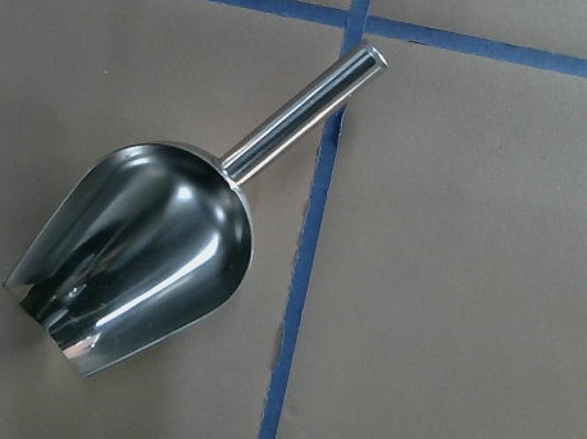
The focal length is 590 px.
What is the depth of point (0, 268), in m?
0.343
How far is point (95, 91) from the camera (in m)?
0.340
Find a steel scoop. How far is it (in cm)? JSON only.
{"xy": [144, 250], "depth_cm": 31.8}
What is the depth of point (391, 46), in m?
0.337
